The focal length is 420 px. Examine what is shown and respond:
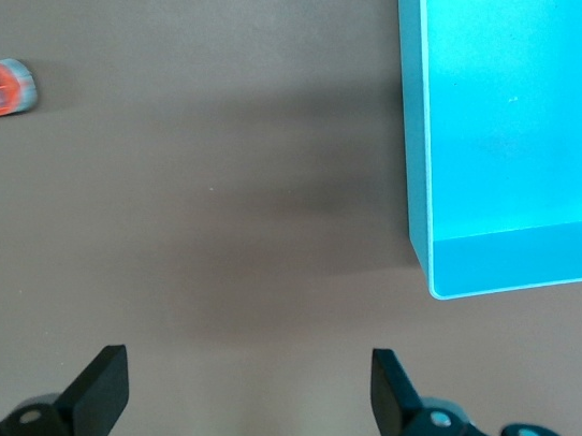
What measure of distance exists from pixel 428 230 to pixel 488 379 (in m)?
0.322

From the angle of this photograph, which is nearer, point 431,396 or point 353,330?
point 353,330

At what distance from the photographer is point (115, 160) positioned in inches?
17.62

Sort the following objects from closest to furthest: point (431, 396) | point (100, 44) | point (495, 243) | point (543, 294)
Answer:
1. point (100, 44)
2. point (495, 243)
3. point (543, 294)
4. point (431, 396)

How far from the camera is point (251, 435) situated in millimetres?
612

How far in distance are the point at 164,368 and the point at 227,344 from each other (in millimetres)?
96

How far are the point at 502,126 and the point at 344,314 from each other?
28.4 cm

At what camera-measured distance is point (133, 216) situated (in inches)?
18.64

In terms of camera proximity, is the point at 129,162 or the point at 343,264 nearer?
the point at 129,162

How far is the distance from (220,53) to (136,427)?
0.532m

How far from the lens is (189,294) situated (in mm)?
516

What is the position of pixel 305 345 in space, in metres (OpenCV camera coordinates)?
(0.019, 0.167, 0.549)

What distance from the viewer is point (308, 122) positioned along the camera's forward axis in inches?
17.17

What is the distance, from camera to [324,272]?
507 millimetres

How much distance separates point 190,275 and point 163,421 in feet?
0.821

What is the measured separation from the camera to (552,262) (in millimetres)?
423

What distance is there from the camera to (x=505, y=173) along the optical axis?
0.461 metres

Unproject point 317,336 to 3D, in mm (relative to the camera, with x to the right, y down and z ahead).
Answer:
(34, 154, 544)

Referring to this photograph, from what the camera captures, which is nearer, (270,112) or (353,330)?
(270,112)

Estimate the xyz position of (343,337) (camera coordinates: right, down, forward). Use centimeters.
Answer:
(6.7, 15.6, 54.6)

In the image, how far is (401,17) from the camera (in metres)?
0.386

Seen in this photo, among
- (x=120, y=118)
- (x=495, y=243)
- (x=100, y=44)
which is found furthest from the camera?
(x=495, y=243)

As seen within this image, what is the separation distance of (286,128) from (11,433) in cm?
37.4
